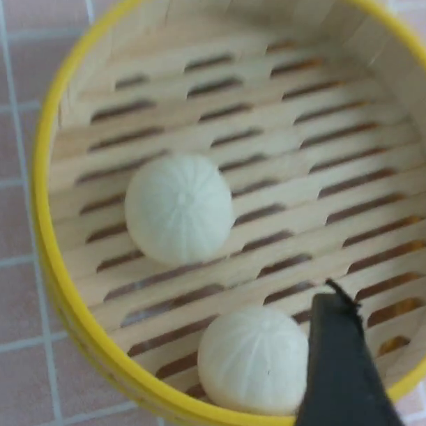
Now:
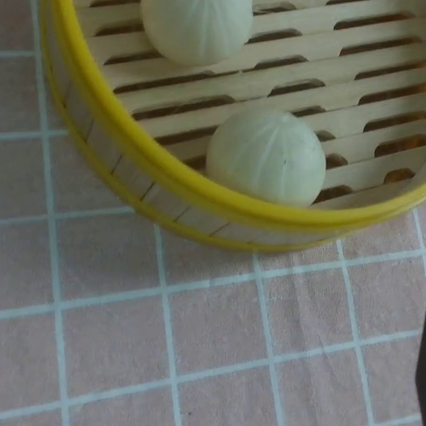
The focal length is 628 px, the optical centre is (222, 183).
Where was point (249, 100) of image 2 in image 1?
[239, 284]
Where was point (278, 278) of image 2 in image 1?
out of view
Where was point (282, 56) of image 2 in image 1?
[268, 233]
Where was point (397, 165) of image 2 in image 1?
[391, 333]
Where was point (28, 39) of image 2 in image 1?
[27, 244]
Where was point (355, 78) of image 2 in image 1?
[343, 245]
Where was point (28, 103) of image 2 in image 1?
[29, 308]
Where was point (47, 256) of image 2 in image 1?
out of view
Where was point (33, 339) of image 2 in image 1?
out of view
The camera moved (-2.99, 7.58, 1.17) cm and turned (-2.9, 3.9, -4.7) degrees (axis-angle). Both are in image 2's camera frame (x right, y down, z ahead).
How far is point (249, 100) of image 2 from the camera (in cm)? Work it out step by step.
Same point in image 1: (239, 284)
Lens distortion: small
Without the rotation = (239, 284) rotated by (2.9, -3.9, 4.7) degrees = (189, 251)
Disparity in y = 251 - 100 = 151 px
Pixels from centre = 251 - 183 = 68 px
Depth = (focal length × move down - pixels from centre × move ahead) / disparity = (628 × 7.58 - 68 × 1.17) / 151 = (4760.24 - 79.56) / 151 = 4680.68 / 151 = 31.0 cm
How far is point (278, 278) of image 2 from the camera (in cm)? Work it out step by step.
Same point in image 1: out of view, so can't triangulate
Estimated depth ≈ 31.6 cm
